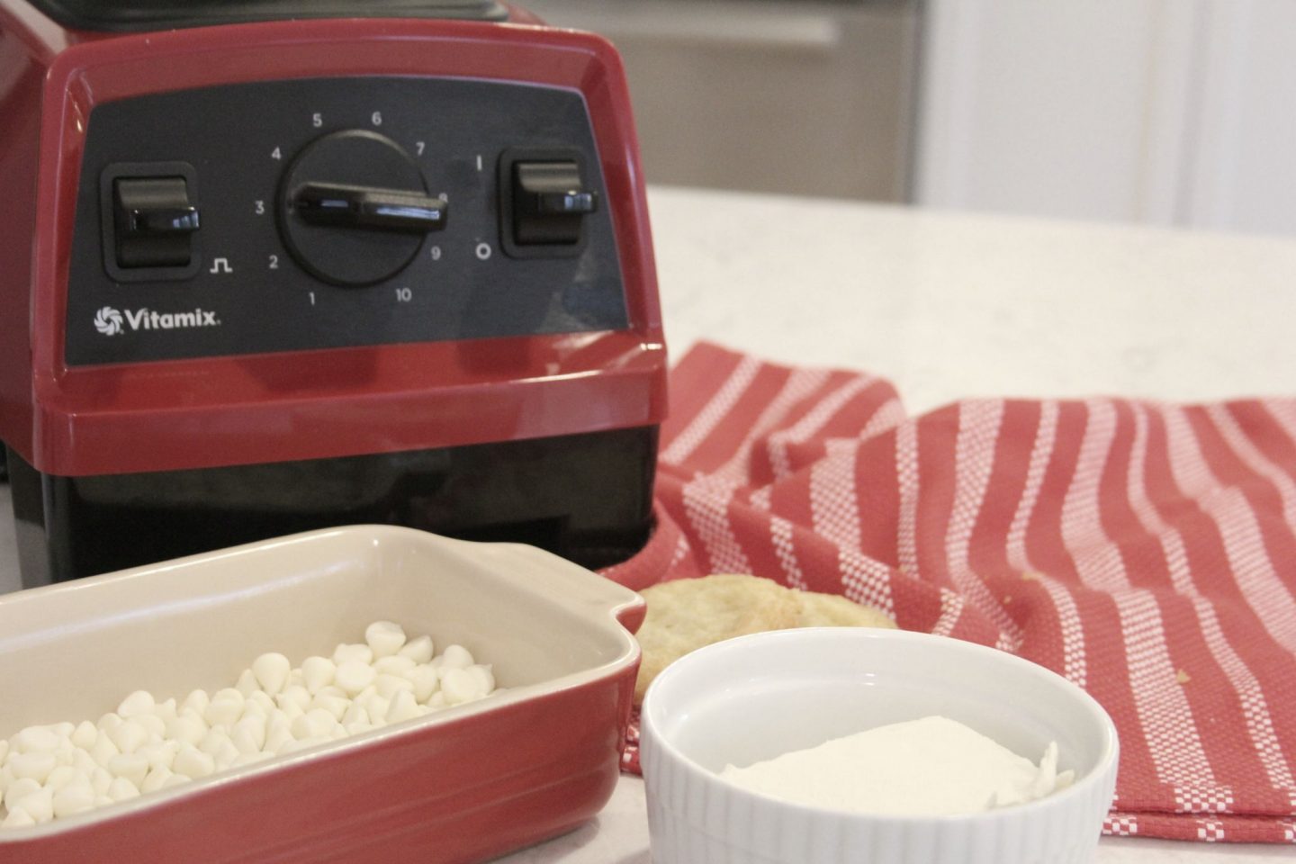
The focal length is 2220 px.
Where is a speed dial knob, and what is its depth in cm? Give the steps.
Location: (355, 208)
Edges: (279, 198), (445, 219)
Size in pixels = √((445 − 279)² + (219 − 198)²) = 167 px
True size ≈ 5.1 cm
Distance = focal length × true size / size in pixels = 2220 × 5.1 / 167 = 67.8 cm
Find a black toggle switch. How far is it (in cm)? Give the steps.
Location: (153, 221)
Edges: (143, 177), (164, 265)
Size in pixels = √((164 − 143)² + (265 − 177)²) = 90 px
True size ≈ 2.7 cm
Distance = focal length × true size / size in pixels = 2220 × 2.7 / 90 = 66.6 cm
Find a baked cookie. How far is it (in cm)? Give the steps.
Location: (731, 616)
Edges: (641, 628), (889, 618)
Size in pixels = √((889 − 641)² + (628 − 618)²) = 248 px
True size ≈ 7.8 cm
Distance = focal length × true size / size in pixels = 2220 × 7.8 / 248 = 69.8 cm
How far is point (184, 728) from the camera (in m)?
0.599
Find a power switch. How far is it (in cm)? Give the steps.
Location: (547, 201)
Edges: (544, 256), (551, 148)
Size in pixels = √((551 − 544)² + (256 − 148)²) = 108 px
True size ≈ 3.5 cm
Distance = focal length × true size / size in pixels = 2220 × 3.5 / 108 = 71.9 cm
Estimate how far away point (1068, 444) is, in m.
0.889
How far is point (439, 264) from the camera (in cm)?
70.4
